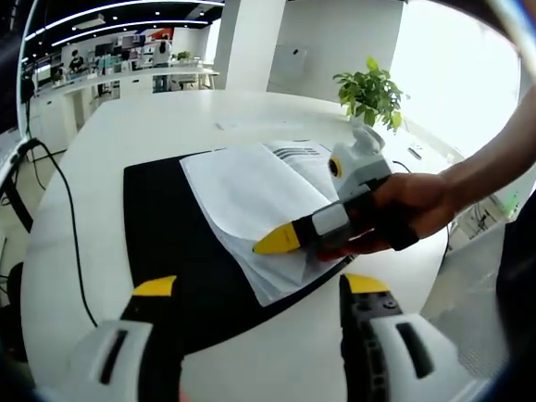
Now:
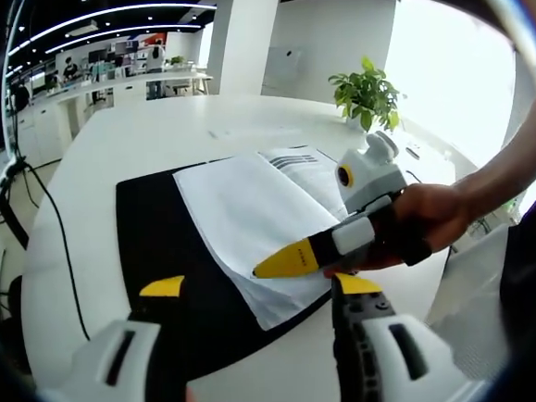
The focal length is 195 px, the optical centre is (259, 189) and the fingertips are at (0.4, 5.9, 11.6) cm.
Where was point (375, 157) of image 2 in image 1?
[361, 150]
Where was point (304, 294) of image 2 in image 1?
[302, 272]
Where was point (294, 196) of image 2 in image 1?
[295, 184]
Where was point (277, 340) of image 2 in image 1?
[276, 315]
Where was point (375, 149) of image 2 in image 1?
[361, 142]
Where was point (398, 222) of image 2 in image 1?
[379, 208]
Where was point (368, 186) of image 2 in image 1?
[353, 175]
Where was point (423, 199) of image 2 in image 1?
[405, 187]
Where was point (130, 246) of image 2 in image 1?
[135, 226]
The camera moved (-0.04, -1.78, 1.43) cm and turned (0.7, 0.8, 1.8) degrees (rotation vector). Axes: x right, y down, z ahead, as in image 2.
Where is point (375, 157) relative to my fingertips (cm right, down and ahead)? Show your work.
In image 1: (361, 150)
Lens distortion: too large to triangulate
Depth ≈ 17.8 cm
Right of the camera ≈ 12.2 cm
Down from the camera ≈ -3.4 cm
Offset = (right, down, depth) - fingertips = (12.2, -3.4, 17.8) - (0.4, 5.9, 11.6) = (11.8, -9.3, 6.2) cm
If I closed now, would that point be between the fingertips? no
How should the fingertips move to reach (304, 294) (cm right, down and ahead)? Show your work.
In image 1: (302, 272)
Lens distortion: too large to triangulate
Depth ≈ 18.8 cm
Right of the camera ≈ 4.9 cm
Down from the camera ≈ 11.4 cm
Offset = (right, down, depth) - fingertips = (4.9, 11.4, 18.8) - (0.4, 5.9, 11.6) = (4.5, 5.5, 7.2) cm
If I closed now, would that point be between the fingertips? no
